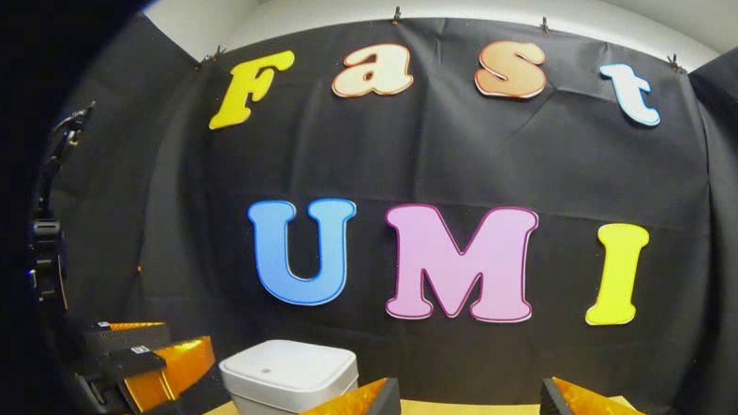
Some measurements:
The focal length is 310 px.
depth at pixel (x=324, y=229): 29 in
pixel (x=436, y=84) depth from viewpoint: 28 in
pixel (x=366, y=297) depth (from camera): 27 in
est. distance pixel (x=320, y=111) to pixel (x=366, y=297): 23 in
